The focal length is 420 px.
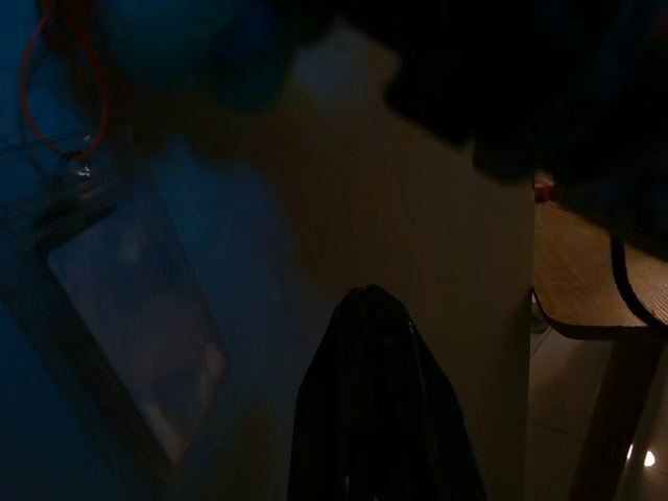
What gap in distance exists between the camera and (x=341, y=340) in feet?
0.29

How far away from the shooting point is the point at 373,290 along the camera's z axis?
0.10 meters

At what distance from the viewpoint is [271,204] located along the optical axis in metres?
0.20
